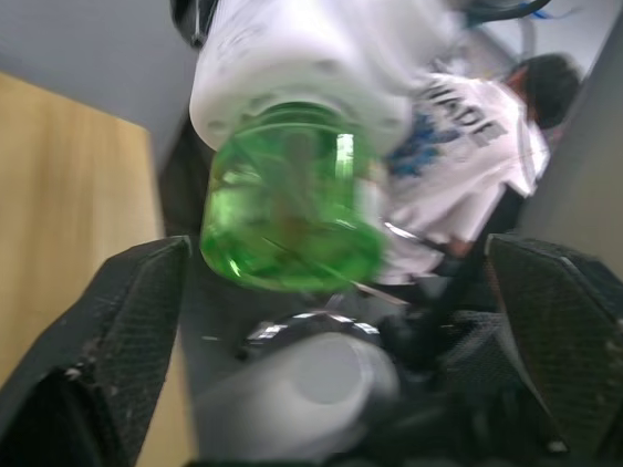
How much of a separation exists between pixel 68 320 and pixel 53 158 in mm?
393

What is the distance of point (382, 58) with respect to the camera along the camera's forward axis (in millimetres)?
102

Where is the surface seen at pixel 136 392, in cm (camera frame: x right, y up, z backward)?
(-2.8, -2.5, -6.8)

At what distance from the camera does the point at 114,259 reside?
0.259 ft

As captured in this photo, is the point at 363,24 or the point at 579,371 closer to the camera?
the point at 579,371

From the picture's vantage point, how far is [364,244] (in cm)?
9.9

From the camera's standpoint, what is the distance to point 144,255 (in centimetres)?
8.1

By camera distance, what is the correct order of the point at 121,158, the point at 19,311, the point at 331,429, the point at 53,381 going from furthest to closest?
the point at 121,158, the point at 331,429, the point at 19,311, the point at 53,381

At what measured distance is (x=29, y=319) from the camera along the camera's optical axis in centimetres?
25.1

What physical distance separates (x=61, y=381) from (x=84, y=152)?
0.431 metres

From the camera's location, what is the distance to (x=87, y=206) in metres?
0.364

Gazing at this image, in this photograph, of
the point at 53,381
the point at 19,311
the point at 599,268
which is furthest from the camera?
the point at 19,311

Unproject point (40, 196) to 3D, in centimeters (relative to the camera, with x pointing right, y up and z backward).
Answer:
(-21.9, 3.0, -34.2)

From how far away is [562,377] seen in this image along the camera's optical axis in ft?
0.248

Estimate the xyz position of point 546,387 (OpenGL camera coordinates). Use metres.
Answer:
(0.043, -0.029, -0.081)

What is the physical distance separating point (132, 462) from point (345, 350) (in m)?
0.325

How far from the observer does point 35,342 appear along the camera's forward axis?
0.197ft

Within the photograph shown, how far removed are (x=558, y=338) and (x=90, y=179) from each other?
41.1 centimetres

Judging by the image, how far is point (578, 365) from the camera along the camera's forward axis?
7.2 centimetres

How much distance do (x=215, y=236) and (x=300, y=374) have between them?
0.295m

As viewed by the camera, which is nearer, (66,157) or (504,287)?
(504,287)

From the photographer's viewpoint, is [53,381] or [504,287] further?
[504,287]

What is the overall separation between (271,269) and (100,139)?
1.426ft
